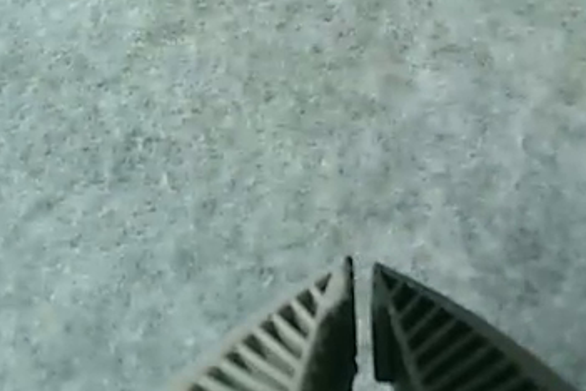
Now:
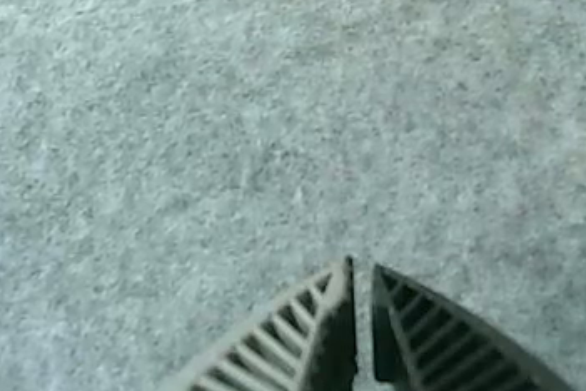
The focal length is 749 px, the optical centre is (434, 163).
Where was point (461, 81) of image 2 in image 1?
[321, 41]
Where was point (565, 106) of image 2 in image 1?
[423, 55]
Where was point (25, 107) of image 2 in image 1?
out of view
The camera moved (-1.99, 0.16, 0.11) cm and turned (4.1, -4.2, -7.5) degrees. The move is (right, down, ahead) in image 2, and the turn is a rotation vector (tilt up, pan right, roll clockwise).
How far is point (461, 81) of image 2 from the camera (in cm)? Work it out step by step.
Same point in image 1: (321, 41)
Lens distortion: small
Without the rotation = (321, 41) rotated by (-4.1, 4.2, 7.5) degrees = (390, 86)
Disparity in x = 390 - 461 = -71 px
Pixels from centre = 390 - 434 = -44 px
Depth = (focal length · move right - pixels from centre · move ahead) / disparity = (749 · (-1.99) - (-44) · 0.11) / (-71) = (-1490.51 - (-4.84)) / (-71) = -1485.67 / (-71) = 20.9 cm
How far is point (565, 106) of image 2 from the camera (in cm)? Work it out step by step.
Same point in image 1: (423, 55)
Lens distortion: small
Without the rotation = (423, 55) rotated by (-4.1, 4.2, 7.5) degrees = (488, 112)
Disparity in x = 488 - 565 = -77 px
Pixels from centre = 488 - 434 = 54 px
Depth = (focal length · move right - pixels from centre · move ahead) / disparity = (749 · (-1.99) - 54 · 0.11) / (-77) = (-1490.51 - 5.94) / (-77) = -1496.45 / (-77) = 19.4 cm
